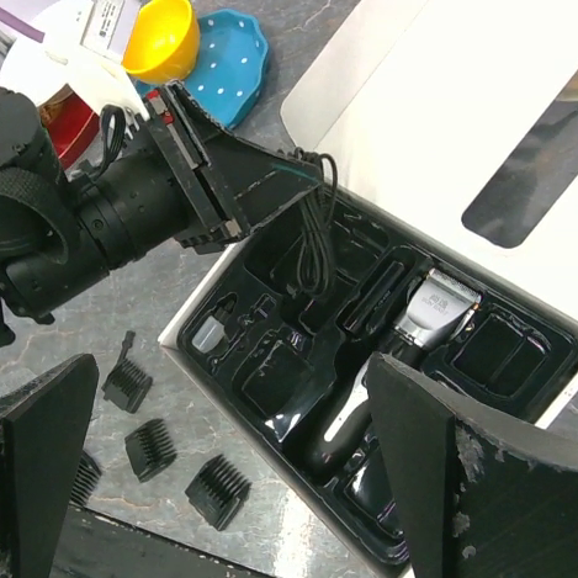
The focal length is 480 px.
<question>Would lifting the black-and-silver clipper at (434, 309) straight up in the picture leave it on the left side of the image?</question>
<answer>No</answer>
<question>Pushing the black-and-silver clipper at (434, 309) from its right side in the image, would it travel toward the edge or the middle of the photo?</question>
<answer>The middle</answer>
